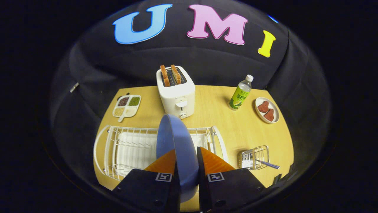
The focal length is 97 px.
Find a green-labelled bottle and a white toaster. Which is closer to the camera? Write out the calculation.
Green-labelled bottle: at (240, 94), depth ~ 37.2 cm
White toaster: at (176, 93), depth ~ 29.6 cm
Comparison: 29.6 < 37.2
Closer: white toaster
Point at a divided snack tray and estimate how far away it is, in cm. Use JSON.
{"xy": [127, 105], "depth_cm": 43.4}
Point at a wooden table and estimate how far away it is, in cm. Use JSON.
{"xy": [215, 118], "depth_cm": 42.8}
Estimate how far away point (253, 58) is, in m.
0.486
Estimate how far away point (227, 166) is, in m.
0.078
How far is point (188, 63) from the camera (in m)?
0.494
